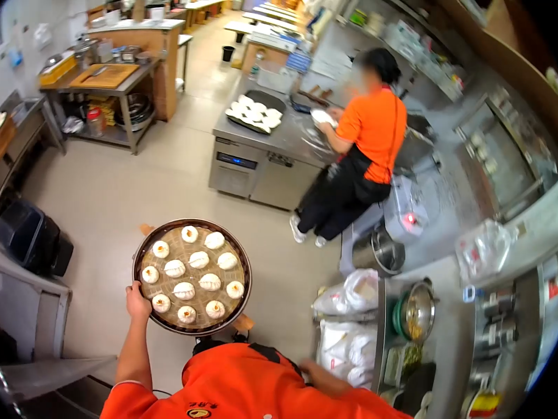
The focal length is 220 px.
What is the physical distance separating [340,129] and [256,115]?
552 millimetres

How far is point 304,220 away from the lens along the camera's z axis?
1.733 metres

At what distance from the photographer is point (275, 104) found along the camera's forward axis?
1.342 m

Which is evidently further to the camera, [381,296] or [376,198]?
[376,198]

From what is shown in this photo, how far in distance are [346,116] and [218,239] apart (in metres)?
0.803

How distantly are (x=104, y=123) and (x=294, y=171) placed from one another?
1.876 m

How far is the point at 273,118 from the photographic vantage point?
1255mm

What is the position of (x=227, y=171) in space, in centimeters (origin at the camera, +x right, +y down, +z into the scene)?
(-35.0, -25.8, 142.9)

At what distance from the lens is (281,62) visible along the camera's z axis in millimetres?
1374

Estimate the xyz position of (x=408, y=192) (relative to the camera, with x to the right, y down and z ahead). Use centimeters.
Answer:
(94.5, -11.6, 136.1)

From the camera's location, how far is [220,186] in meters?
1.591

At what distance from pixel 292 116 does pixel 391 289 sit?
4.270 ft

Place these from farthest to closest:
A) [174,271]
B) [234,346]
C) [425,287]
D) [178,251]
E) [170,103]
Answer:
[170,103], [425,287], [178,251], [174,271], [234,346]

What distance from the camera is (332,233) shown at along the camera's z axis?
1790mm

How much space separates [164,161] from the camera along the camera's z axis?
5.778 ft

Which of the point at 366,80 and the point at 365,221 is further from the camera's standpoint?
the point at 365,221

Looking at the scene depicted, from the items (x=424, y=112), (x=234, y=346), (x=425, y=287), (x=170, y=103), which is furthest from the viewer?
(x=170, y=103)

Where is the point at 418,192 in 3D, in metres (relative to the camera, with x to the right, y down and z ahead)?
(1.072, -0.124, 1.392)

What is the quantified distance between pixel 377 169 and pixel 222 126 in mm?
885

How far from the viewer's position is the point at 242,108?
1228 millimetres

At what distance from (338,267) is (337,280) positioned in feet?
0.469

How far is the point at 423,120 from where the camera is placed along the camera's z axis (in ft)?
5.014

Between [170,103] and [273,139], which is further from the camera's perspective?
[170,103]
